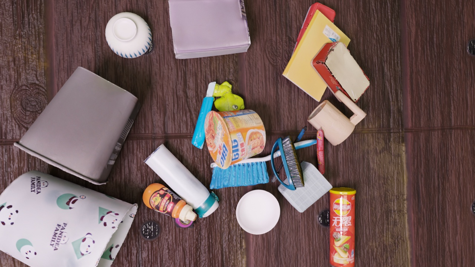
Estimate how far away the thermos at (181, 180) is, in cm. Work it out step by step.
Edge pixels: (153, 151), (213, 212)
True size across the line of sight ≈ 22.6 cm
Size in the image = √((213 − 153)² + (212 − 151)²) = 86 px
Focal length ≈ 340 px
Distance = focal length × true size ÷ size in the image = 340 × 22.6 ÷ 86 = 89.3 cm
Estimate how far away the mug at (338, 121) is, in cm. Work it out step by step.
Edge pixels: (355, 104), (324, 137)
True size across the line of sight ≈ 12.6 cm
Size in the image = √((355 − 324)² + (137 − 104)²) = 45 px
Distance = focal length × true size ÷ size in the image = 340 × 12.6 ÷ 45 = 95.2 cm
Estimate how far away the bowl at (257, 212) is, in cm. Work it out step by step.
Edge pixels: (258, 189), (258, 234)
True size across the line of sight ≈ 12.4 cm
Size in the image = 234 − 189 = 45 px
Distance = focal length × true size ÷ size in the image = 340 × 12.4 ÷ 45 = 93.7 cm
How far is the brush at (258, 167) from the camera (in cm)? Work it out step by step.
Edge pixels: (212, 168), (316, 143)
True size across the line of sight ≈ 29.1 cm
Size in the image = √((316 − 212)² + (168 − 143)²) = 107 px
Distance = focal length × true size ÷ size in the image = 340 × 29.1 ÷ 107 = 92.5 cm
